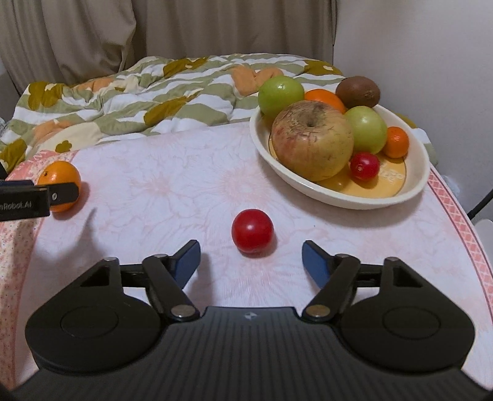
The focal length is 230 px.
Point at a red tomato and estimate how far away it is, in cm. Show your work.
Pixel: (253, 231)
Endpoints: (252, 208), (252, 255)
Apparent span = 255 - 208 = 47 px
Physical span ≈ 3.4 cm
Distance from the camera = focal length * physical span / apparent span = 230 * 3.4 / 47 = 16.6 cm
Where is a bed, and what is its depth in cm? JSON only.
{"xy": [123, 101], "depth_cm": 71.6}
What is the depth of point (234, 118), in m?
0.657
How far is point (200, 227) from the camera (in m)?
0.187
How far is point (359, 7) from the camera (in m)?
0.723
